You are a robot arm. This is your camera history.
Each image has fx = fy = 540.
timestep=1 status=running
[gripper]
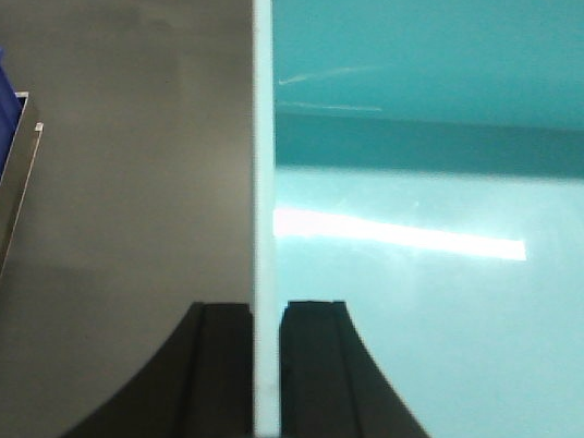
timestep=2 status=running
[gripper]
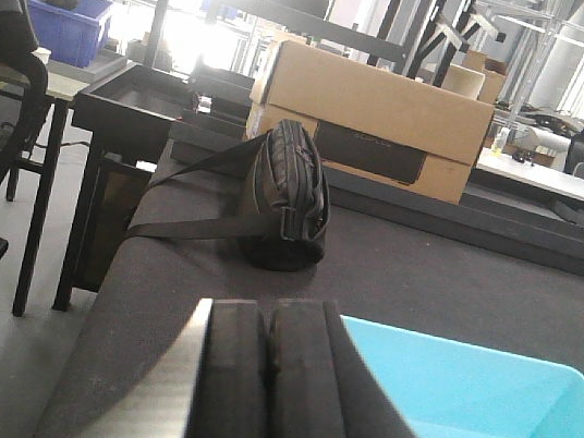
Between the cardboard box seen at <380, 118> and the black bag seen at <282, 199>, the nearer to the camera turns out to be the black bag.
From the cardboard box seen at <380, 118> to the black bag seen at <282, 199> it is four hundred seventy-four millimetres.
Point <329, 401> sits eighty-five millimetres from the camera.
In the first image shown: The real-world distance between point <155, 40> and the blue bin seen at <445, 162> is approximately one thousand nine hundred thirty-seven millimetres.
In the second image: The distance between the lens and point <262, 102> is one thousand one hundred seven millimetres.
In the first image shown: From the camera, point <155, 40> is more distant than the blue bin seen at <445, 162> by one thousand seven hundred thirty-five millimetres.
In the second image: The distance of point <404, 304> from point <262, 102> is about five hundred twenty-two millimetres.
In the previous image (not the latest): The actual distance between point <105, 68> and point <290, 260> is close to one thousand eight hundred twenty-six millimetres.
